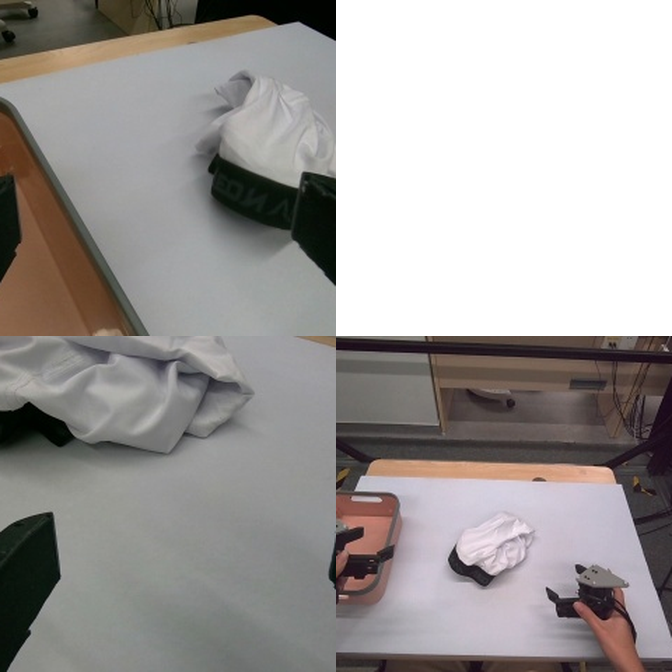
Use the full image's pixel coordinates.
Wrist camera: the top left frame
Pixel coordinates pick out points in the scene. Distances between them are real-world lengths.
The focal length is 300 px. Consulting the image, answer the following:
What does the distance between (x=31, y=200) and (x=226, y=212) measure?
17.8 cm

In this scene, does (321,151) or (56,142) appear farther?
(56,142)

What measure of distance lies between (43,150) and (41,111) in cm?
6.6

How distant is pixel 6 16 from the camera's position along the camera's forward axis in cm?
178.7

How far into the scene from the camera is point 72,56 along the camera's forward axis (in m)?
0.475

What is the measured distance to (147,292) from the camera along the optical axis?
0.230 meters

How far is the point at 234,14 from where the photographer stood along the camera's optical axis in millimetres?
1517

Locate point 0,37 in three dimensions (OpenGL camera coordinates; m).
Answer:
(-0.952, 0.750, -1.607)

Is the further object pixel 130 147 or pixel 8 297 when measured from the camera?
pixel 130 147

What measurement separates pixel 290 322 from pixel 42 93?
0.349 meters

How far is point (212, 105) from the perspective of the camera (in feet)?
1.355

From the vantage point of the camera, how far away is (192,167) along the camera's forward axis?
32.9 cm

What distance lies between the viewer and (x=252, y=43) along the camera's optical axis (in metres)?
0.565

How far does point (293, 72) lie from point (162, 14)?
1431mm

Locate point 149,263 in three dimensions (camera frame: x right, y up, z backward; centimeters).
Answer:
(-1.6, -7.8, -24.6)

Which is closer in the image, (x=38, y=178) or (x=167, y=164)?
(x=38, y=178)

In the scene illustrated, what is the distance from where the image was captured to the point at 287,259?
277 mm
